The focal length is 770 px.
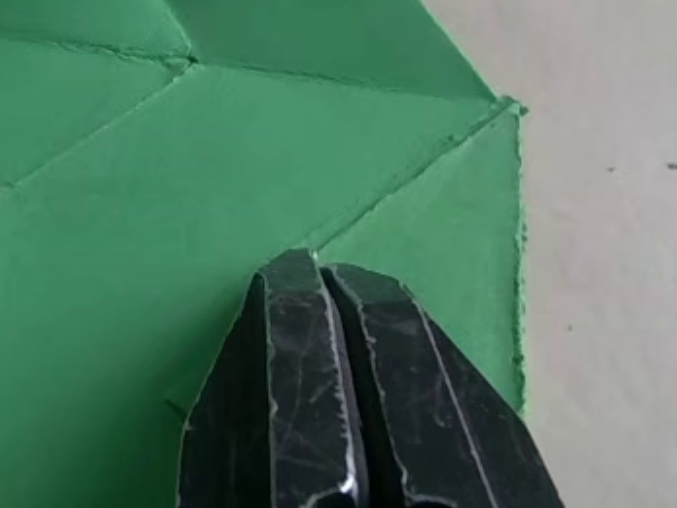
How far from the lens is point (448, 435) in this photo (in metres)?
0.066

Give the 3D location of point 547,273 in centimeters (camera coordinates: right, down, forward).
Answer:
(2.9, 0.3, 11.1)

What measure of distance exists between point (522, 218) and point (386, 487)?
2.39 inches

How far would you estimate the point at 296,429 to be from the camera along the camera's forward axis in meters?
0.065

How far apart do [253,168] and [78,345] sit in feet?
0.120

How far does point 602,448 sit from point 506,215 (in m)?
0.034

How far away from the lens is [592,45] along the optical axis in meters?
0.131

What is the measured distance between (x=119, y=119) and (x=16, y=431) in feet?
0.161

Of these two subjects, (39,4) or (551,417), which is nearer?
(551,417)

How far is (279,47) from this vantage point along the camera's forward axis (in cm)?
12.4

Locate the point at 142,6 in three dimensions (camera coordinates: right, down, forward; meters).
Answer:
(-0.033, -0.042, 0.124)

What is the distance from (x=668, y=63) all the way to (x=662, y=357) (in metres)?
0.053

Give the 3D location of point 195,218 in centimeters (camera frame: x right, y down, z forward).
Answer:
(-2.1, -0.5, 11.2)

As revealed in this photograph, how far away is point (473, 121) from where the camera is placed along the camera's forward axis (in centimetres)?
12.1

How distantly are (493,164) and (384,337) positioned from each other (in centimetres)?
5.0

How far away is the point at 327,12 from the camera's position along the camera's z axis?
127 mm

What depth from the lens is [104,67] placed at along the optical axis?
119 millimetres

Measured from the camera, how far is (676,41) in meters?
0.133

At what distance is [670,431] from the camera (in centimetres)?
10.2
